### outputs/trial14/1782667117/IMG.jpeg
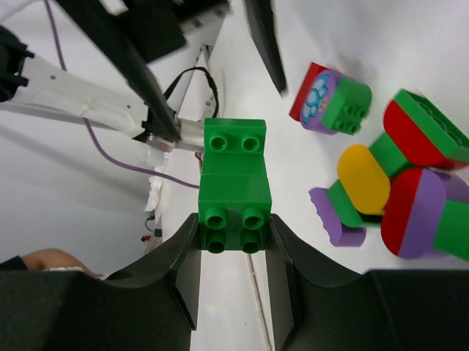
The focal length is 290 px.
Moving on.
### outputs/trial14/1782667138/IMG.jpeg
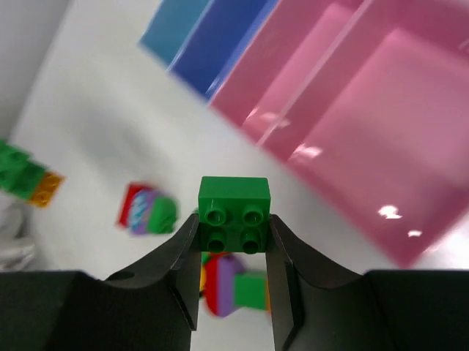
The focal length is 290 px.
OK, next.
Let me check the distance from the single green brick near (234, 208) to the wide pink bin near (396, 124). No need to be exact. About 21cm
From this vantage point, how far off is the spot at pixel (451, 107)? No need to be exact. About 24cm
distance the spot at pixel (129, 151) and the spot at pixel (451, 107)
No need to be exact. About 41cm
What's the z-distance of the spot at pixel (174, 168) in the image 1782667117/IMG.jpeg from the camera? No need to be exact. About 93cm
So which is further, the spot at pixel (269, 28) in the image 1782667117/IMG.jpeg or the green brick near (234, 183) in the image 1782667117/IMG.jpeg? The spot at pixel (269, 28) in the image 1782667117/IMG.jpeg
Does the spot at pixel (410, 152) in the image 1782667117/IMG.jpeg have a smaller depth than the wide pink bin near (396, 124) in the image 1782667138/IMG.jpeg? Yes
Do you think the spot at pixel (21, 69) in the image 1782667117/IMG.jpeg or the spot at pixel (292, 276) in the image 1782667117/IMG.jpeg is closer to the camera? The spot at pixel (292, 276) in the image 1782667117/IMG.jpeg
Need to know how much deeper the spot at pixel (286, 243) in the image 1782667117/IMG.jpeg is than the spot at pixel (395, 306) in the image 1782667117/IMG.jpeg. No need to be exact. About 7cm
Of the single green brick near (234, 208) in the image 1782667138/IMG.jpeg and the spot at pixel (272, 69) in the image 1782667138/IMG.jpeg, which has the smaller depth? The single green brick near (234, 208) in the image 1782667138/IMG.jpeg
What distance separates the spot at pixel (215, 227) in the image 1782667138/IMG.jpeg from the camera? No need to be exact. About 13cm
